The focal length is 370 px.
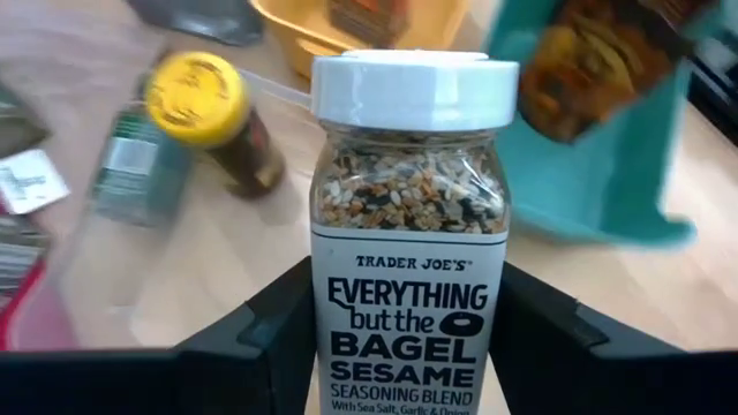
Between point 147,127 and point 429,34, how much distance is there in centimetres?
23.9

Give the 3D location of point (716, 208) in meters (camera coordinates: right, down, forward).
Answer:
(0.270, 0.002, 0.287)

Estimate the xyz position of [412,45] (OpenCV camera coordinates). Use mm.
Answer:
(38, -140, 325)

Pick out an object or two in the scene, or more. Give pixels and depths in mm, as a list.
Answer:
- label (332, 345): 84 mm
- cap (412, 89): 64 mm

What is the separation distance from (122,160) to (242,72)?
0.124m

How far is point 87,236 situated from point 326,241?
0.956 ft

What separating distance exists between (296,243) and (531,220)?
0.163 meters

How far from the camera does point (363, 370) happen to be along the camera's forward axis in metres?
0.085

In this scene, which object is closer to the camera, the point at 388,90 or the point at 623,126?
the point at 388,90

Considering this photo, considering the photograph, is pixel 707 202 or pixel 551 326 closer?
pixel 551 326

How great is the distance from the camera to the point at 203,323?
10.49 inches

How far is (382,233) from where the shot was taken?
0.243ft

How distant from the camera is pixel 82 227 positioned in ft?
0.929

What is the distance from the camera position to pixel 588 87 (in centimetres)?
24.4

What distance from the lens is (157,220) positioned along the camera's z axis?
0.265m

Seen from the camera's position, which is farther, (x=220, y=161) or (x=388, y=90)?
(x=220, y=161)

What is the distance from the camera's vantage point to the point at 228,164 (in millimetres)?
221

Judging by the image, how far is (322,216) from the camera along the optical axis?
0.251 feet
